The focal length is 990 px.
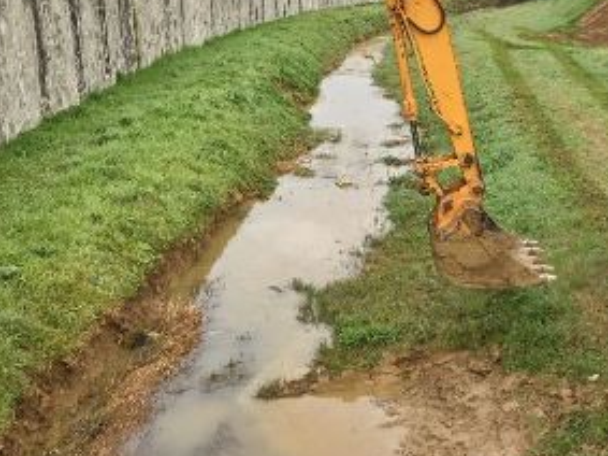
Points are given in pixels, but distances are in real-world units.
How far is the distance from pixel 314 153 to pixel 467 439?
10287 mm

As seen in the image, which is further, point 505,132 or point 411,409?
point 505,132

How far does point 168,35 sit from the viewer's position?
23951 millimetres

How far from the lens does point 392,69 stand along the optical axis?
26.9m

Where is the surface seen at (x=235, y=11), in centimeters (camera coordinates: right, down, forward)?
(-211, -666, 3053)

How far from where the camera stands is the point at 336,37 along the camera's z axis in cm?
3308

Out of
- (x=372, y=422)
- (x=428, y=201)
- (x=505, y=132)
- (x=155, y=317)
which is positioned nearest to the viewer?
(x=372, y=422)

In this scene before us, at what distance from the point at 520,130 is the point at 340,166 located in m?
3.06

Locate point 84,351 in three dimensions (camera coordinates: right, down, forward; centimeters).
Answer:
(-199, 112, 924)

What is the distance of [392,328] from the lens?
943 centimetres

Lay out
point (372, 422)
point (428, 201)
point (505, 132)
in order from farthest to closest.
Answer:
point (505, 132)
point (428, 201)
point (372, 422)

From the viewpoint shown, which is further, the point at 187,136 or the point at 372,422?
the point at 187,136

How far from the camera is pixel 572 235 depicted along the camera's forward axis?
11.1 meters

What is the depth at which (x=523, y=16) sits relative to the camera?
134 feet

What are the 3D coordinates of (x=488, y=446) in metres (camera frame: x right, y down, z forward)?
(1.40, 1.65, 7.51)

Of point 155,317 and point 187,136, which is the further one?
point 187,136

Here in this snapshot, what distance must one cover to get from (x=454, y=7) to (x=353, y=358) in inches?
1730

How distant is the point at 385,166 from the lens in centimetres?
1611

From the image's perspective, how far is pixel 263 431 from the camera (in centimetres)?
822

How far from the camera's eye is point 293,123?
19.2m

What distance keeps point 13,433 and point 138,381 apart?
4.71 ft

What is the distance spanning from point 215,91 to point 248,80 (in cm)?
206

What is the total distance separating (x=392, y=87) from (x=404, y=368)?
631 inches
